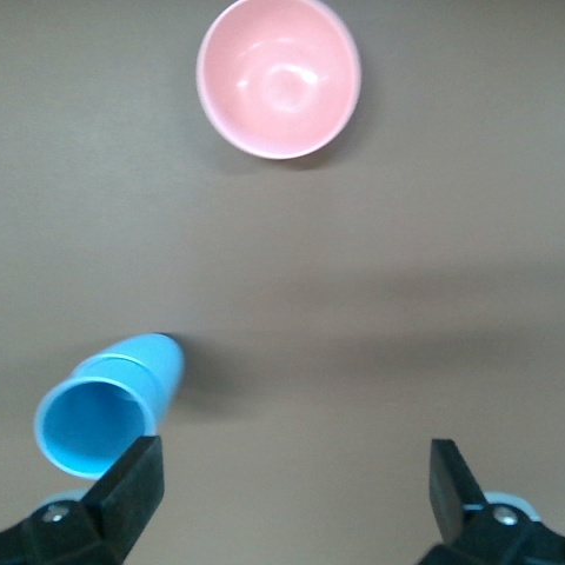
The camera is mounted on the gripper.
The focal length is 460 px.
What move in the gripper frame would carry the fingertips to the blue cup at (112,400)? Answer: Left 18.8 cm; down 7.6 cm; forward 24.6 cm
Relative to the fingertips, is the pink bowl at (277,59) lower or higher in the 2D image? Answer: Higher
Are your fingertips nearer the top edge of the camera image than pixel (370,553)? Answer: Yes
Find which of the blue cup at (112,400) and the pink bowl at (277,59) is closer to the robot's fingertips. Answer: The blue cup
